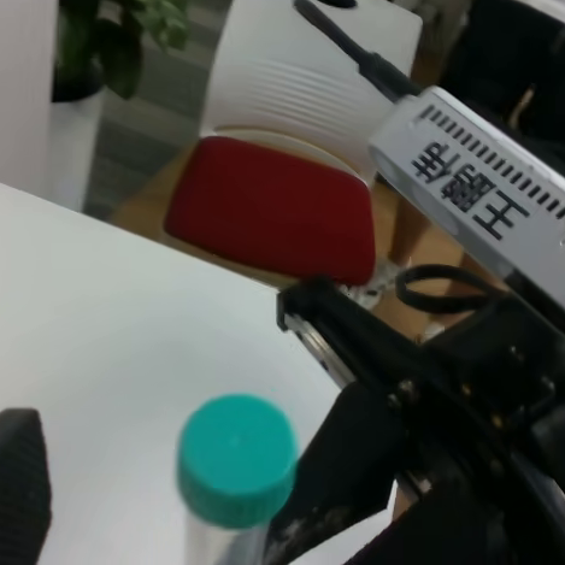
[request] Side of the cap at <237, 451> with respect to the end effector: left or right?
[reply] The cap at <237, 451> is positioned to the gripper's left.
